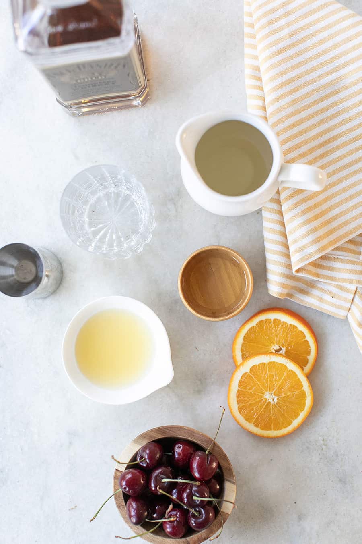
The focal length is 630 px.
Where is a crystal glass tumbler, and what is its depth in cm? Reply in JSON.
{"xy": [107, 212], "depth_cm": 63.9}
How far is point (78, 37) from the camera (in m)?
0.48
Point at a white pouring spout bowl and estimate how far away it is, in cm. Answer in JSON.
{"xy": [146, 379], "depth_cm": 61.1}
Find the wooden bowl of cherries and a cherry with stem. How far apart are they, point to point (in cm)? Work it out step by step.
Wooden bowl of cherries: at (174, 486), depth ≈ 55.0 cm
Cherry with stem: at (205, 460), depth ≈ 54.1 cm
Gap across the image ≈ 3.7 cm
Depth gap = 55.0 - 54.1 = 0.9 cm
Distance = √(gap across the image² + depth gap²) = √(3.7² + 0.9²) = 3.8 cm
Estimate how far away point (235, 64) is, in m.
0.62
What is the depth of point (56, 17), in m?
0.48
